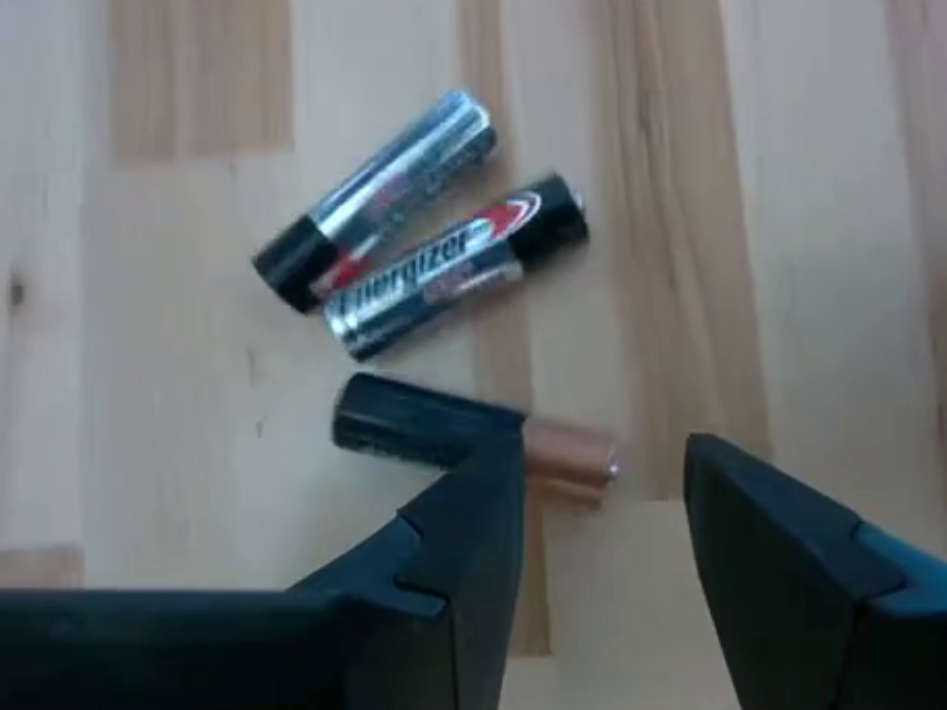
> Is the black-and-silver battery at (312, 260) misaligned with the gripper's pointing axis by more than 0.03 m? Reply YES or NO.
YES.
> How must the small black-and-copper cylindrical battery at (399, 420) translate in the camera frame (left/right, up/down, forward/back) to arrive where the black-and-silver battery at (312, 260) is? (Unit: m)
left 0.02, then up 0.03, then forward 0.00
